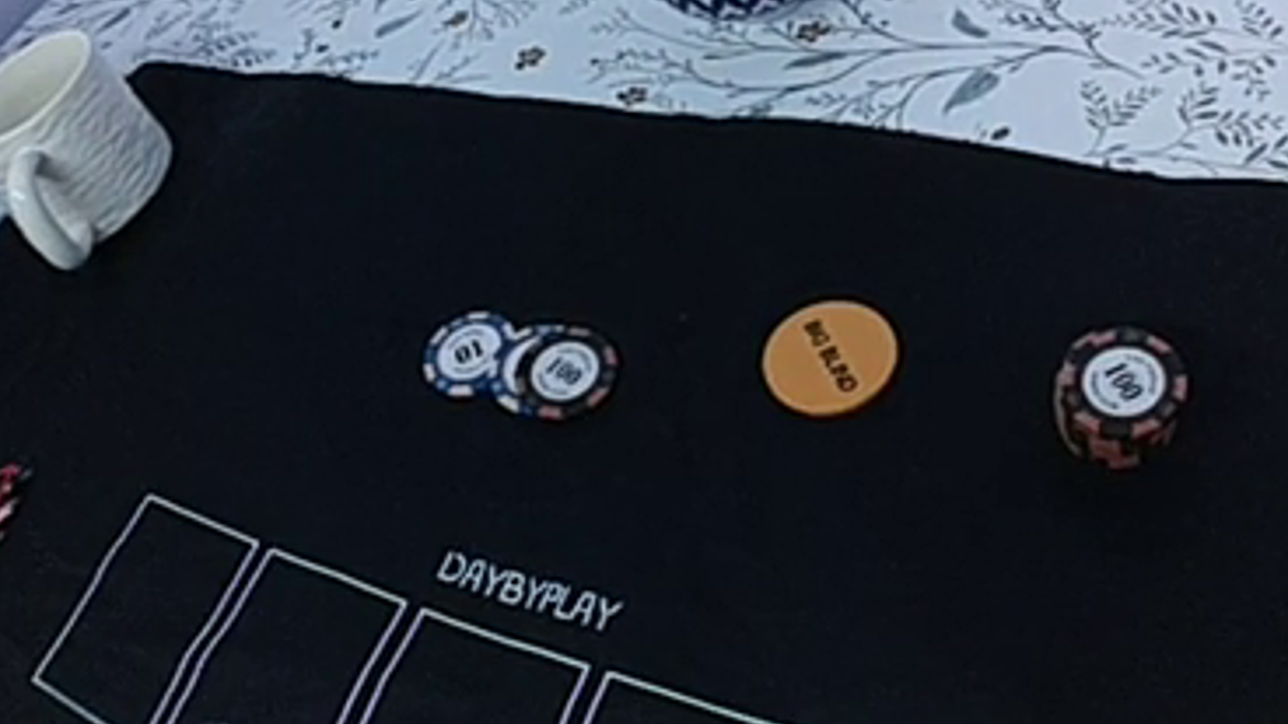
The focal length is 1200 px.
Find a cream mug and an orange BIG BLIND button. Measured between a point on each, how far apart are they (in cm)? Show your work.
Cream mug: at (57, 127), depth ≈ 52.9 cm
Orange BIG BLIND button: at (834, 355), depth ≈ 42.4 cm
Difference across the image ≈ 39.0 cm
Depth difference = 52.9 − 42.4 = 10.5 cm
Distance = √(difference across the image² + depth difference²) = √(39.0² + 10.5²) = 40.4 cm
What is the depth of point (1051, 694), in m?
0.321
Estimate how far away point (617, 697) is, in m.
0.349
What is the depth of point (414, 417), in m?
0.447
